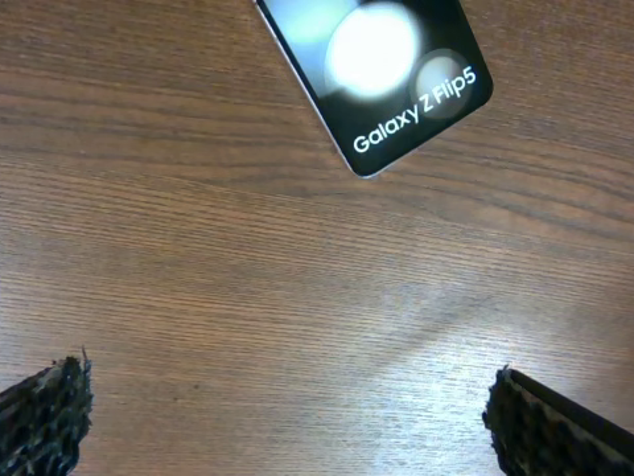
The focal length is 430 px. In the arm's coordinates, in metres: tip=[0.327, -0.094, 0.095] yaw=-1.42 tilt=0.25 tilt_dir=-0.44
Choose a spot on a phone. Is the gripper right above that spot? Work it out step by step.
Phone: at (386, 60)
Where the gripper would land: (263, 253)
Gap right in the picture ≈ 0.050 m
Gap up in the picture ≈ 0.083 m
Picture right, in the arm's axes = (cos(yaw), sin(yaw)) = (cos(-1.42), sin(-1.42)) = (0.150, -0.989)
Picture up, in the arm's axes = (-sin(yaw), cos(yaw)) = (0.989, 0.150)
Move = gap right · picture right + gap up · picture up = 0.050 · (0.150, -0.989) + 0.083 · (0.989, 0.150) = (0.090, -0.037) m
New position = tip + move = (0.327, -0.094) + (0.090, -0.037) = (0.417, -0.131) m
Distance to move = √(0.090² + (-0.037)²) = 0.097 m
Lined up (within 0.02 m)? 0.097 ≥ 0.02, so no
